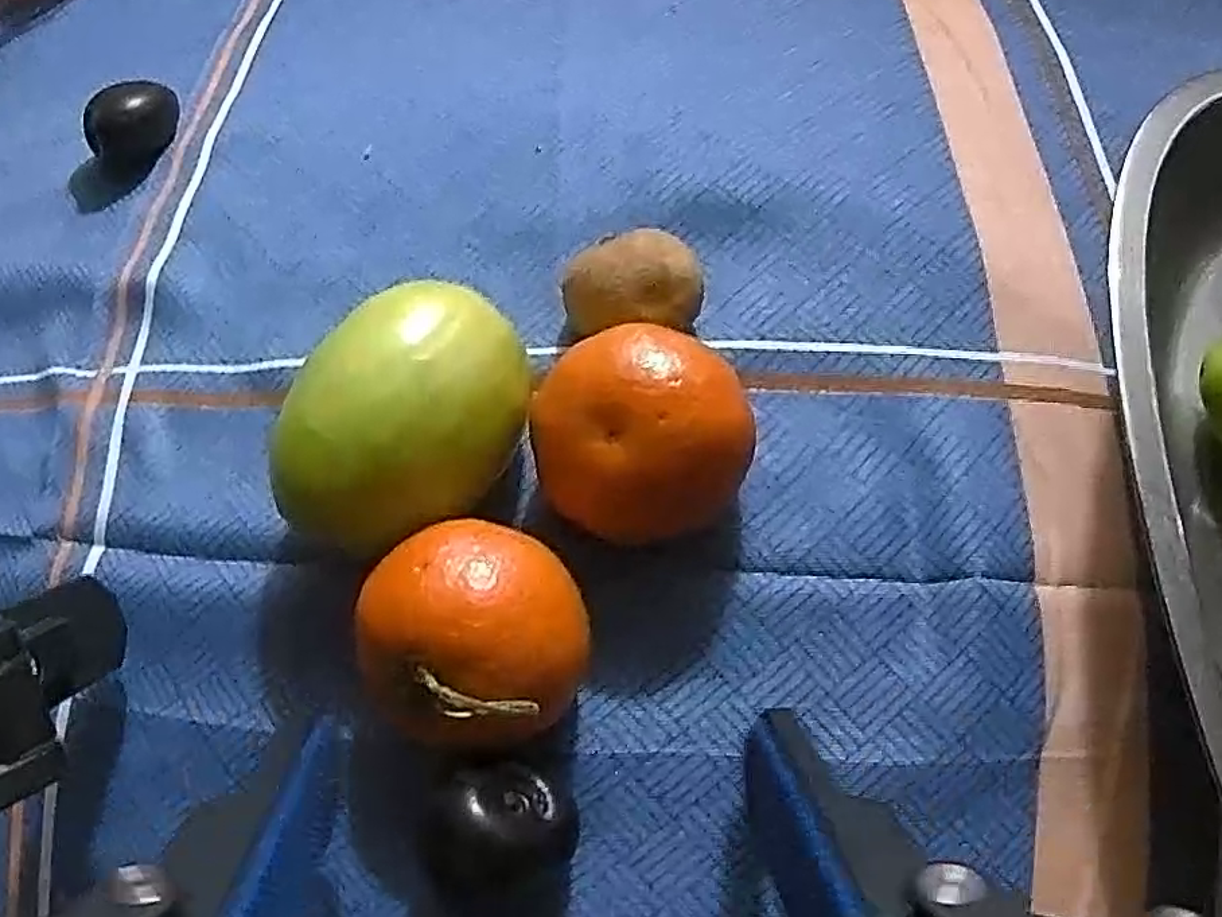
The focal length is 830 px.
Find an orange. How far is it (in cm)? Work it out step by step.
Location: (639, 422)
Opposite edges: (534, 459), (750, 405)
Span in the image = sqrt((750 - 534)^2 + (459 - 405)^2) = 223 px
True span ≈ 3.6 cm
Depth = focal length * true span / span in the image = 830 * 3.6 / 223 = 13.4 cm
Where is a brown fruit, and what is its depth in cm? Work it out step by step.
Location: (639, 276)
Opposite edges: (561, 286), (703, 276)
Span in the image = sqrt((703 - 561)^2 + (286 - 276)^2) = 142 px
True span ≈ 2.6 cm
Depth = focal length * true span / span in the image = 830 * 2.6 / 142 = 15.2 cm
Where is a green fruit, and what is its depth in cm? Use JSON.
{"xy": [400, 422], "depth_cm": 12.6}
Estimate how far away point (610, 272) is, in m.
0.144
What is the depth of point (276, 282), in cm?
17.9
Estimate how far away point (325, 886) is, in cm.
13.3
